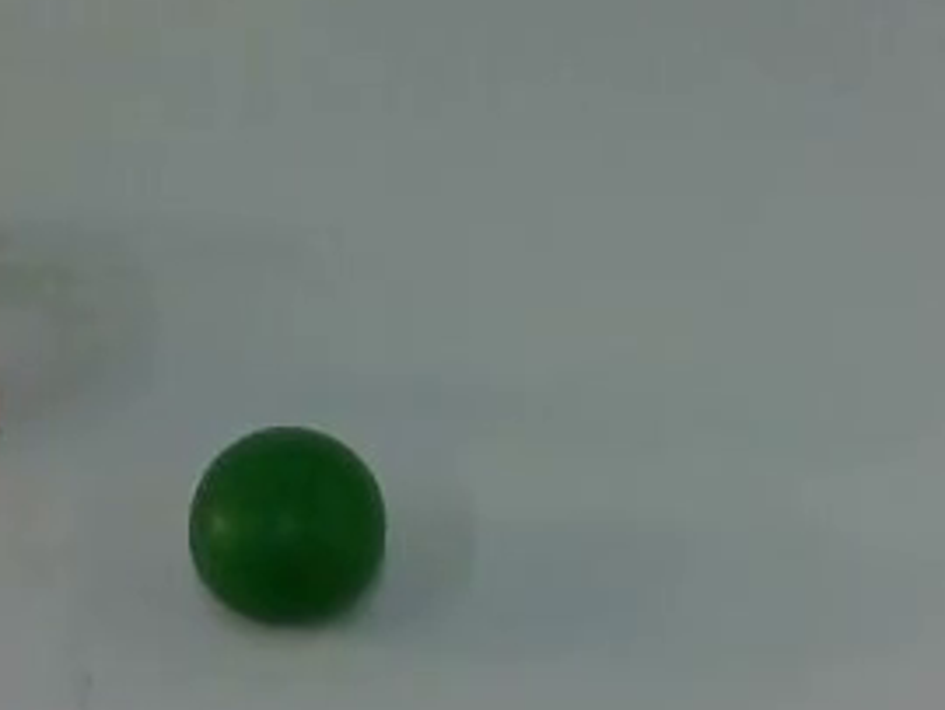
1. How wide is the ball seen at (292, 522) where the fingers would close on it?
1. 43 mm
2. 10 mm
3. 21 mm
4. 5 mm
1
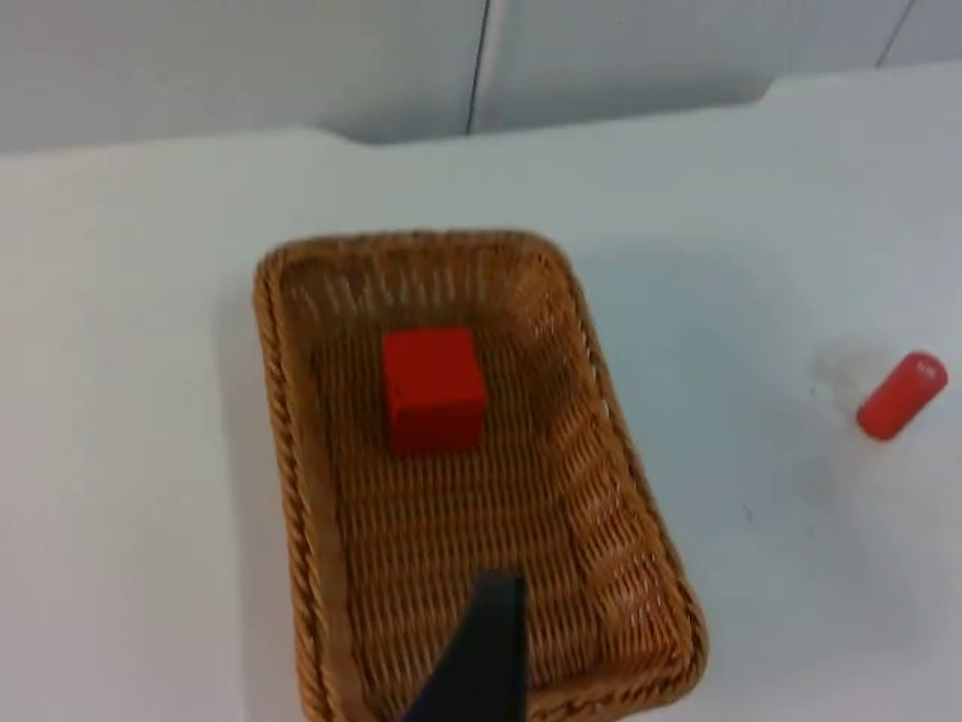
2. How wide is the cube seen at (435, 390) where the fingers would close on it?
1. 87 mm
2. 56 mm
2
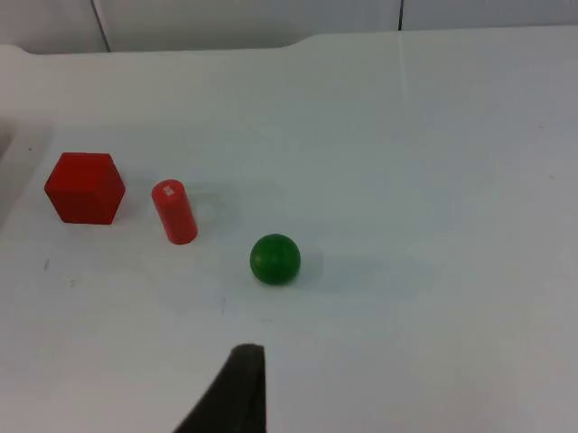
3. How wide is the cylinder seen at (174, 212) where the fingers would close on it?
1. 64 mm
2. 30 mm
2
